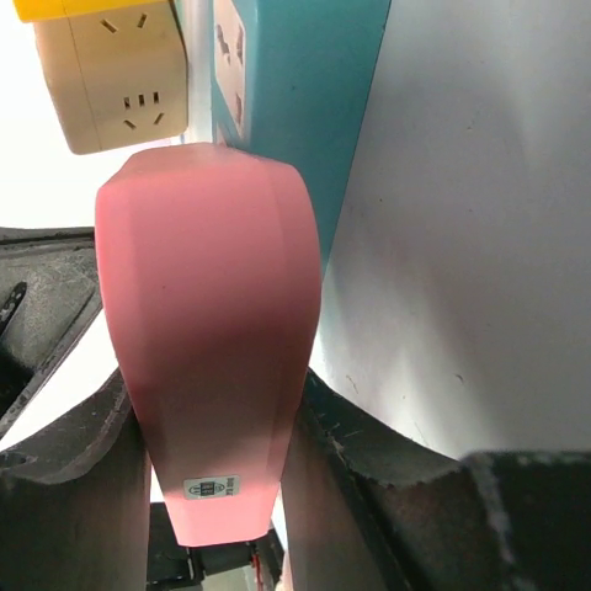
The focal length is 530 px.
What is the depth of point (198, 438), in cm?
10.8
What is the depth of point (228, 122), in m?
0.16
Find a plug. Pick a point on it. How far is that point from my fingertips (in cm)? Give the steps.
Where the fingertips would meet: pixel (219, 358), depth ≈ 14.9 cm
Plug: pixel (113, 58), depth ≈ 21.1 cm
Forward = object depth - fingertip depth = 21.1 - 14.9 = 6.2 cm
Right of the fingertips ≈ -4.2 cm
Down from the fingertips ≈ -11.3 cm
Distance = √(forward² + right² + down²) = √(6.2² + (-4.2)² + (-11.3)²) = 13.6 cm
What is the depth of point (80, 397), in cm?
83.7
